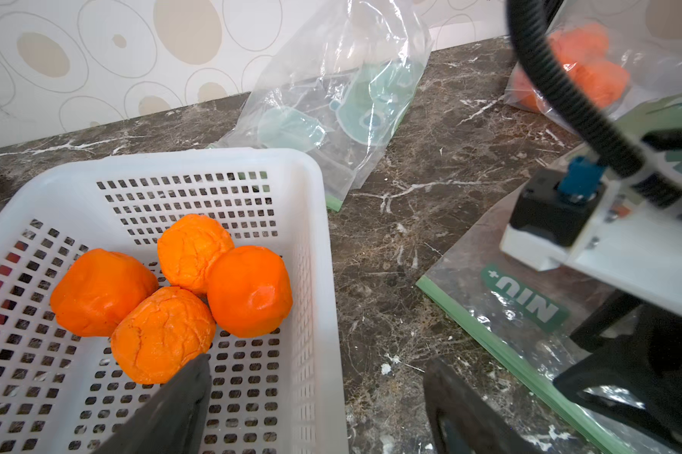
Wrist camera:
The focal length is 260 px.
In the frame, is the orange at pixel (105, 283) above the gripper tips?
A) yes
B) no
A
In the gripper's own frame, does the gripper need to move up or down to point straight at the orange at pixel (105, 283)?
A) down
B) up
A
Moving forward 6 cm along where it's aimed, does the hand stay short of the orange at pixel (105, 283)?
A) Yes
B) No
A
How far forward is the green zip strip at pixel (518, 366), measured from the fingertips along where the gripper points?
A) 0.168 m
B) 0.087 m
B
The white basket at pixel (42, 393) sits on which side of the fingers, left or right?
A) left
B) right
A
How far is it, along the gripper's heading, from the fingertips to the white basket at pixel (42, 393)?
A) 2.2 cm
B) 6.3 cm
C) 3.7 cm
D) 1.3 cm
B
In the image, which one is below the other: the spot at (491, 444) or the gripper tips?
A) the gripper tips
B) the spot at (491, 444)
B
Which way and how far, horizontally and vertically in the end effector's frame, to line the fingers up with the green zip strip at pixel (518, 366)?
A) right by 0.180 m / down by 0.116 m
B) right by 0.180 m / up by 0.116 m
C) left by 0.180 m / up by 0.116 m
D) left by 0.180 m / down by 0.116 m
A
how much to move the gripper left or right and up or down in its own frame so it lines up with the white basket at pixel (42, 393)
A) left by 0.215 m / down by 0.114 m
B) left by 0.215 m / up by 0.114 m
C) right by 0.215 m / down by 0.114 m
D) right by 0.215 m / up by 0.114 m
A
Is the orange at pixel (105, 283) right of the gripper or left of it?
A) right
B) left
B
